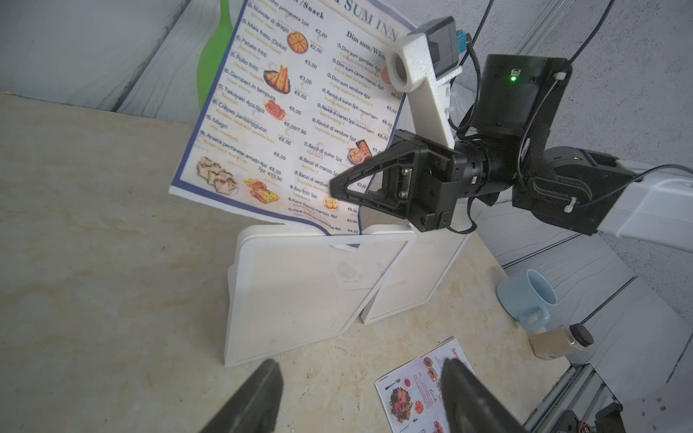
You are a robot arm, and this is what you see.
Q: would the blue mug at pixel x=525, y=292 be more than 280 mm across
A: no
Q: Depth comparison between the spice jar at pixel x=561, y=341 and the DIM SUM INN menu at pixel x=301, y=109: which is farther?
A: the spice jar
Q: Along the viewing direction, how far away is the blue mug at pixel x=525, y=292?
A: 557 mm
